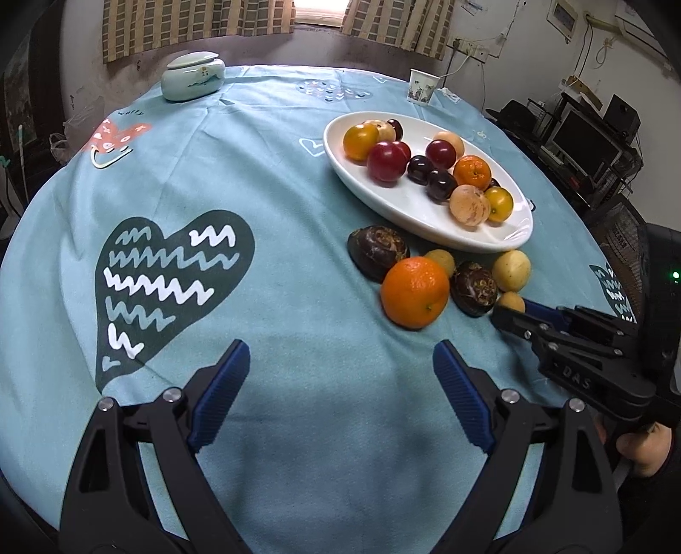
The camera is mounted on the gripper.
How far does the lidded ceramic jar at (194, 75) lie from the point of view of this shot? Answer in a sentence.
The distance from the camera to the lidded ceramic jar at (194, 75) is 321mm.
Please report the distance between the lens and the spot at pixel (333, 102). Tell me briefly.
The camera depth at the spot at pixel (333, 102) is 406mm.
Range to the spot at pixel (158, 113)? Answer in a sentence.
The camera is separated from the spot at pixel (158, 113) by 311mm.
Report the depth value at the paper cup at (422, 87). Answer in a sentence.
From the viewpoint of this photo, the paper cup at (422, 87) is 469mm away.
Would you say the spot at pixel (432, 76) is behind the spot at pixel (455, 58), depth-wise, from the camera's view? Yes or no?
no
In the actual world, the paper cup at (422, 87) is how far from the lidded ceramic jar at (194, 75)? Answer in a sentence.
The distance separating the paper cup at (422, 87) and the lidded ceramic jar at (194, 75) is roughly 482mm.
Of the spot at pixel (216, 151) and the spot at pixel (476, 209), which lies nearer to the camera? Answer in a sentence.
In the comparison between the spot at pixel (216, 151) and the spot at pixel (476, 209), the closer to the camera is the spot at pixel (476, 209).
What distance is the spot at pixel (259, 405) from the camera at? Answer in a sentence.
The camera is separated from the spot at pixel (259, 405) by 125mm.
